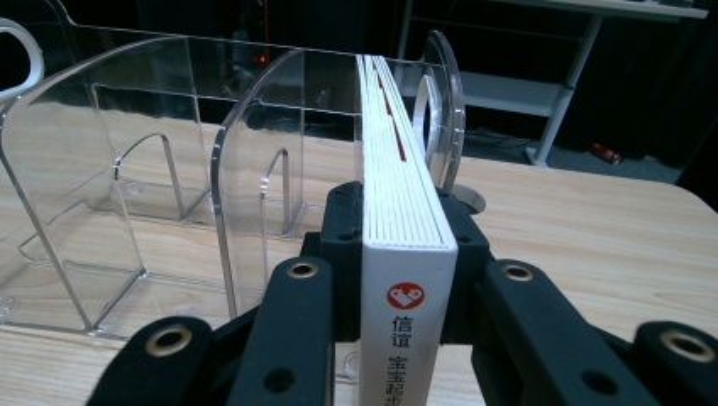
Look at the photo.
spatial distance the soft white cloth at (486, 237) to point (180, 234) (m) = can't see any soft white cloth
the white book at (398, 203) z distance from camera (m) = 0.083
